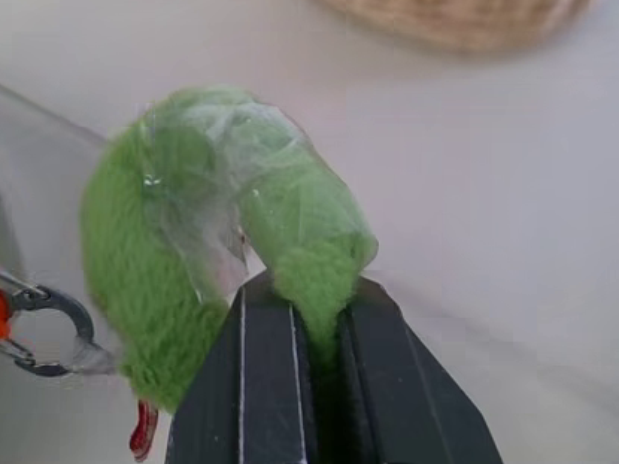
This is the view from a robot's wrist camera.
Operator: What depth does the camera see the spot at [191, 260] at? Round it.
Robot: 10 cm
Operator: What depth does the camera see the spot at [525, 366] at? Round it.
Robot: 23 cm
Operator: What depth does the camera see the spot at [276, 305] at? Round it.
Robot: 8 cm
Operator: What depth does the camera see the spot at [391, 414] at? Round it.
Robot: 6 cm
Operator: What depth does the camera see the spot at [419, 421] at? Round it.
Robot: 6 cm
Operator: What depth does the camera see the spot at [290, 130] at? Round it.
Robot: 11 cm
